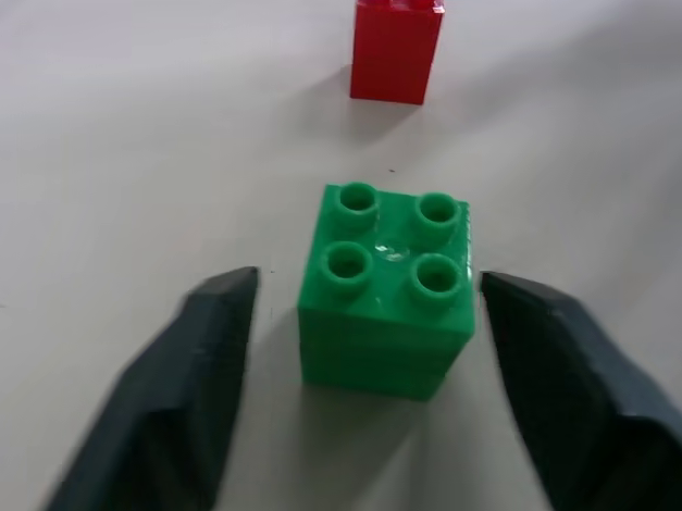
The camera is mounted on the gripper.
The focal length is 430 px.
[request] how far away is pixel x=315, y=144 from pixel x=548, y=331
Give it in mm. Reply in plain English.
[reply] They're about 119 mm apart.
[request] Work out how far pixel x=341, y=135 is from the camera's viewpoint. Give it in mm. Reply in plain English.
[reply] Maybe 170 mm.
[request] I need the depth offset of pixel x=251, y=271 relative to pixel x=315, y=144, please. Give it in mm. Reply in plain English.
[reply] Looks like -68 mm.
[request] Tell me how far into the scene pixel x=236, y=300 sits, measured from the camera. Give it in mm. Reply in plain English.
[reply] I'd estimate 83 mm.
